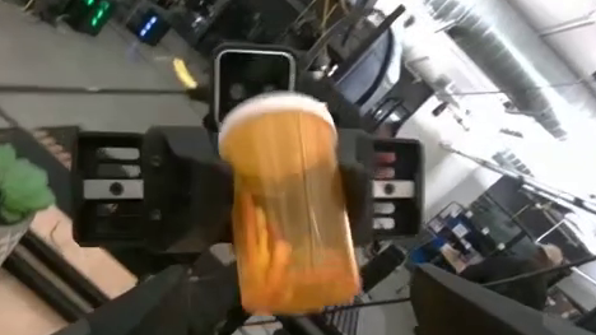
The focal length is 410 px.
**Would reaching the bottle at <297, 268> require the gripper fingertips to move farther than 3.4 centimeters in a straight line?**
No

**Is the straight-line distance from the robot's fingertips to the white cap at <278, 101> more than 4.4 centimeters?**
Yes

